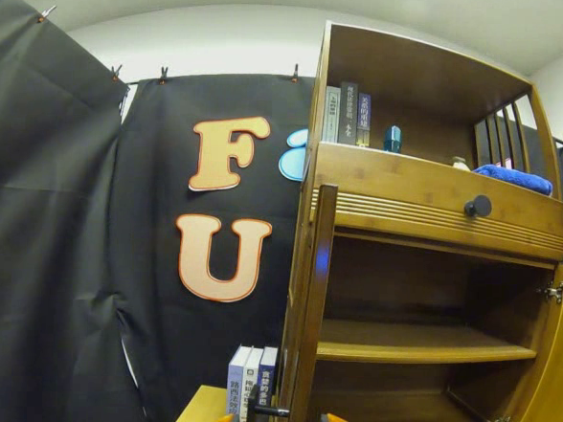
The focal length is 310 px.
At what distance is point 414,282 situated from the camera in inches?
30.52

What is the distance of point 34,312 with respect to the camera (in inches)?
23.29

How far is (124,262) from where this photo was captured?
959 millimetres

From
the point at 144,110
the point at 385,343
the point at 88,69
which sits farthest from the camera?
the point at 144,110

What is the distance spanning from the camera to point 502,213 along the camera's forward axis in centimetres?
46.3

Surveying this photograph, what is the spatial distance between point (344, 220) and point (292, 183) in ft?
1.858

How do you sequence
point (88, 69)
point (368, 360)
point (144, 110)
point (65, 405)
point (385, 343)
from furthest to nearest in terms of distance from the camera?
point (144, 110) → point (88, 69) → point (65, 405) → point (385, 343) → point (368, 360)

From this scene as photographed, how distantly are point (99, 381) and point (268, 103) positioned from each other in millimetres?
1262

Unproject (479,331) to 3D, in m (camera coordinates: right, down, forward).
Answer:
(0.548, 0.347, 0.649)

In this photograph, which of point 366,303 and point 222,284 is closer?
point 366,303

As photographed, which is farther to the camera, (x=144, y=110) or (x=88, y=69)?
(x=144, y=110)

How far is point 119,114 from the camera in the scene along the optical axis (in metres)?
1.050

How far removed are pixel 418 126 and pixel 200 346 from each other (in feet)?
3.702

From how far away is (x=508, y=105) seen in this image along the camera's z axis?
2.317ft

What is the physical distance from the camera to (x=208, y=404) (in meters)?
0.734

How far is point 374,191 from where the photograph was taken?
0.471 metres

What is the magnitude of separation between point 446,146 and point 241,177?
2.246ft

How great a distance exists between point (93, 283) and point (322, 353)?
797 millimetres

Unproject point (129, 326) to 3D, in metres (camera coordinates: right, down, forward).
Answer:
(-0.554, 0.447, 0.929)

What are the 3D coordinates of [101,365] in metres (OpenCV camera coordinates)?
(-0.616, 0.551, 0.773)

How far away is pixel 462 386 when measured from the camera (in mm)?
660

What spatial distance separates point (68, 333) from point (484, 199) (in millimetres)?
1119

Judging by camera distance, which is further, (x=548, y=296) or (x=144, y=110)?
(x=144, y=110)
